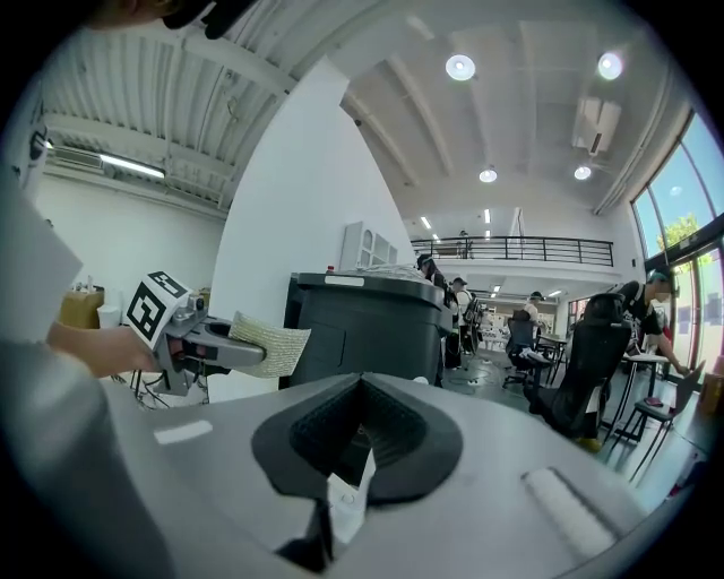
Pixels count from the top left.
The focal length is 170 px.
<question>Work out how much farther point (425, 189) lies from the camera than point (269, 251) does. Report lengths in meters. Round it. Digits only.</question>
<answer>4.5</answer>
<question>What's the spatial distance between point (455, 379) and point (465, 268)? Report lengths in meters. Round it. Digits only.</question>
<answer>3.7</answer>
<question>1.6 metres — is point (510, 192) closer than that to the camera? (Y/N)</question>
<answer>N.</answer>
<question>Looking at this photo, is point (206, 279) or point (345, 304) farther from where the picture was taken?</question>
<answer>point (206, 279)</answer>
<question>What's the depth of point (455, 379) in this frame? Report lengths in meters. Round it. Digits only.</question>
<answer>2.2</answer>
